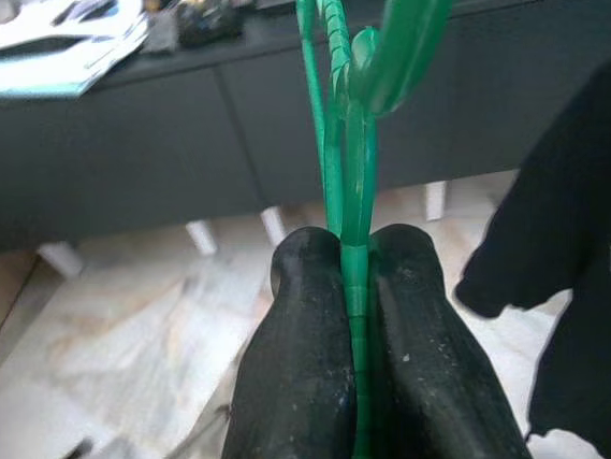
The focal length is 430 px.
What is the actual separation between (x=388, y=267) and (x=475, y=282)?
390mm

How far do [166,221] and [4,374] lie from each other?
567mm

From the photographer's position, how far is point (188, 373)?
3.098 ft

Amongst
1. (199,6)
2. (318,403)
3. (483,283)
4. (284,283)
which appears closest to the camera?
(318,403)

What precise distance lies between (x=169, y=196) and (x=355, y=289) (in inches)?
33.08

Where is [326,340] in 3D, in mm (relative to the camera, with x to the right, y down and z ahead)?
(3, 16, 61)

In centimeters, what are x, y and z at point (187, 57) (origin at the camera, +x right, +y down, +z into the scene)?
(-18.0, -26.1, 65.5)

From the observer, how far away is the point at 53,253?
43.73 inches

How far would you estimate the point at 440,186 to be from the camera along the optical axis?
97.7cm

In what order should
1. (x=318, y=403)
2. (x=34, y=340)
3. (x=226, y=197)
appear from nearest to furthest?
(x=318, y=403) → (x=226, y=197) → (x=34, y=340)

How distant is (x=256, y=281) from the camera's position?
109.1 cm

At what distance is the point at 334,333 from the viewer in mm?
63

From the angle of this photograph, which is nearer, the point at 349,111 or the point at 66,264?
the point at 349,111

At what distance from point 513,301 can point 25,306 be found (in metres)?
1.21

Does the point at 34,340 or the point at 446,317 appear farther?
the point at 34,340

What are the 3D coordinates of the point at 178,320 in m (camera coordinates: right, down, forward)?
(-0.309, 0.223, 1.048)

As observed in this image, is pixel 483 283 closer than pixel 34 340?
Yes

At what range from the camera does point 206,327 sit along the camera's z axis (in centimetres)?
102.1

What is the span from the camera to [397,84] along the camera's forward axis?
2.81 inches

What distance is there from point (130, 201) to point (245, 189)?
0.24 metres

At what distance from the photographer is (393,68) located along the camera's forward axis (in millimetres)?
69

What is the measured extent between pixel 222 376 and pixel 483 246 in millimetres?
691

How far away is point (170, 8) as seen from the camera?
27.81 inches
